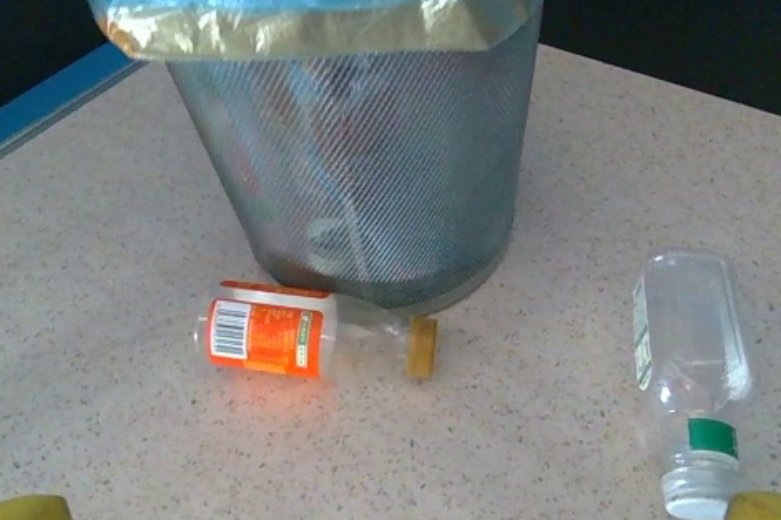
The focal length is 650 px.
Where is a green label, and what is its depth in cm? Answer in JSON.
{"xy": [710, 436], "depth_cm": 35.4}
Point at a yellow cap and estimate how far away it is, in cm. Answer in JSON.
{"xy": [422, 328], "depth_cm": 42.4}
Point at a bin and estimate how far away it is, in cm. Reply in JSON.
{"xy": [348, 50], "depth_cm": 28.0}
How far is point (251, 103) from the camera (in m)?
0.323
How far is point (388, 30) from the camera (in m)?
0.271
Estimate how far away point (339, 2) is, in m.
0.261
